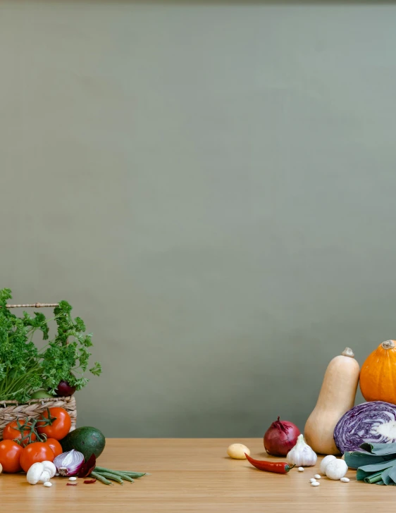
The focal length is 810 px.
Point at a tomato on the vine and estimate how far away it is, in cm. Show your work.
Position in the image: (56, 424)
Edge pixels: (40, 434), (67, 412)
Apparent span = √((67 - 40)² + (434 - 412)²) = 35 px
Physical span ≈ 7.4 cm
Distance from the camera = focal length × physical span / apparent span = 810 × 7.4 / 35 = 171.3 cm
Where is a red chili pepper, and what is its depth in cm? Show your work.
Position in the image: (270, 465)
Edge pixels: (247, 460), (289, 469)
Apparent span = √((289 - 247)² + (469 - 460)²) = 43 px
Physical span ≈ 9.2 cm
Distance from the camera = focal length × physical span / apparent span = 810 × 9.2 / 43 = 173.3 cm
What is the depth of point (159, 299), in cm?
222.3
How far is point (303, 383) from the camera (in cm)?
221.4
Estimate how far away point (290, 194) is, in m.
2.258
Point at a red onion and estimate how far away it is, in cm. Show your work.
Position in the image: (280, 437)
Edge pixels: (268, 454), (292, 423)
Apparent span = √((292 - 268)² + (454 - 423)²) = 39 px
Physical span ≈ 8.8 cm
Distance from the camera = focal length × physical span / apparent span = 810 × 8.8 / 39 = 182.8 cm
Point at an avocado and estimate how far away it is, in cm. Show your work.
Position in the image: (84, 441)
Edge pixels: (60, 440), (105, 442)
Apparent span = √((105 - 60)² + (442 - 440)²) = 45 px
Physical span ≈ 9.4 cm
Distance from the camera = focal length × physical span / apparent span = 810 × 9.4 / 45 = 169.2 cm
